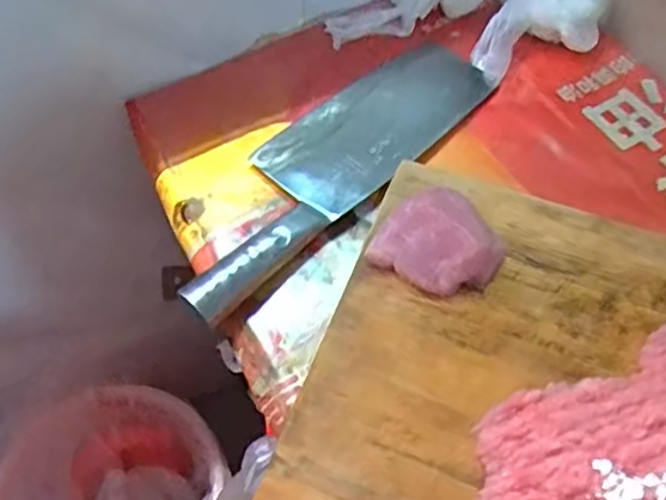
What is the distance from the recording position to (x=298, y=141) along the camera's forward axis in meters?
0.519

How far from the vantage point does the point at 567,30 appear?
0.539m

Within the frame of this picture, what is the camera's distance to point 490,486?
0.373 m

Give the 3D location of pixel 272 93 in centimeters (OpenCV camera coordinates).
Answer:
(-5.0, -12.9, 56.0)

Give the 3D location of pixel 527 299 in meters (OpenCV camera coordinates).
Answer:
(0.124, 0.032, 0.433)

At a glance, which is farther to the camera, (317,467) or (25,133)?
(25,133)

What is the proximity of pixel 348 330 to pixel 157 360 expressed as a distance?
51.7 centimetres

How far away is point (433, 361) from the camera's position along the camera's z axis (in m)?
0.415

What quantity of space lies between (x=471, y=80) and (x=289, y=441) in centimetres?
33.2

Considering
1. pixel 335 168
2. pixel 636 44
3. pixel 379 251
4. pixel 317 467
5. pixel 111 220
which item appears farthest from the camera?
pixel 111 220

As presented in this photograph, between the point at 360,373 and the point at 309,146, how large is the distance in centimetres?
18.7

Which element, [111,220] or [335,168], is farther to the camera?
[111,220]

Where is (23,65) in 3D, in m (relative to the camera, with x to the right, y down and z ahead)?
(-0.253, -0.151, 0.554)

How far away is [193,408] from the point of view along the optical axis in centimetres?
93.2

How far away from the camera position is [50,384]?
0.809 metres

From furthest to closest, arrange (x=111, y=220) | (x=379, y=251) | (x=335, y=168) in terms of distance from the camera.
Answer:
(x=111, y=220) → (x=335, y=168) → (x=379, y=251)

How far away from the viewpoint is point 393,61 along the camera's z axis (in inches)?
22.48

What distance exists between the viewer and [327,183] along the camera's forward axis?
1.614ft

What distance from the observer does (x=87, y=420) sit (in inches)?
33.75

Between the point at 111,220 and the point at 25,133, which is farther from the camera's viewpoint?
the point at 111,220

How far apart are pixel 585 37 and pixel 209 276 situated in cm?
35.2

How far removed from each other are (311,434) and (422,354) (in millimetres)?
83

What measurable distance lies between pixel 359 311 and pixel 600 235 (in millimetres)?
172
